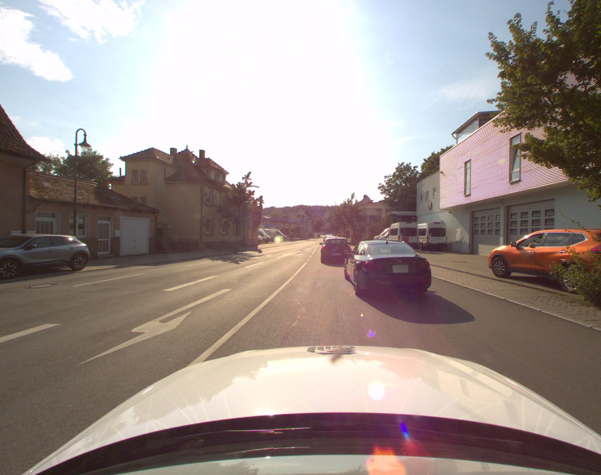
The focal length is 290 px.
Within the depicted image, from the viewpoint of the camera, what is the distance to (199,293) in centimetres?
800

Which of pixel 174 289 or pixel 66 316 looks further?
pixel 174 289

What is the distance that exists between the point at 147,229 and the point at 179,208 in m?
6.93

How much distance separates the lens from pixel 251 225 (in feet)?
133

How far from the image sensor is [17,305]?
7.06 meters

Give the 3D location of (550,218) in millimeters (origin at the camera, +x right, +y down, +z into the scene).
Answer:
(13497, -1016, 14586)

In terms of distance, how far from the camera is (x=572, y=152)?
5622 millimetres

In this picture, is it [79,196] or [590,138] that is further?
[79,196]

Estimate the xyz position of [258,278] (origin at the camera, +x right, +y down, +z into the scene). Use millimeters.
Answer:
(-1445, 1432, 10699)

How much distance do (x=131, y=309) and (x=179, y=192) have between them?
80.1 ft

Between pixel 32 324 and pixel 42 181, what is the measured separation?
15.7 meters

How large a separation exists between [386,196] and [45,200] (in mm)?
38120

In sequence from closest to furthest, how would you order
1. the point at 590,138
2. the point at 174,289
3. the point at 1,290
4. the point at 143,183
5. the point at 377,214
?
the point at 590,138
the point at 174,289
the point at 1,290
the point at 143,183
the point at 377,214

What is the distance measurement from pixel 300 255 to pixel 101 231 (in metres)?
12.7

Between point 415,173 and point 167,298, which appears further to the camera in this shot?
point 415,173

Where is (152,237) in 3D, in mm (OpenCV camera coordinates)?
(-10794, 5, 22878)

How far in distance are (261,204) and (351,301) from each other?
32.6m

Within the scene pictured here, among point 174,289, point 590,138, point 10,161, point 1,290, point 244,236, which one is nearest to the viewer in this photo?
point 590,138

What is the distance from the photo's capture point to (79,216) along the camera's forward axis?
58.4 feet

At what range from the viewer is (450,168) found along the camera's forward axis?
2522 centimetres

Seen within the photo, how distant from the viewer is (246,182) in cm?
3075

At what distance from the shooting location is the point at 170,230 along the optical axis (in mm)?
29208

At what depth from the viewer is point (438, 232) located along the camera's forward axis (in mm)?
26550
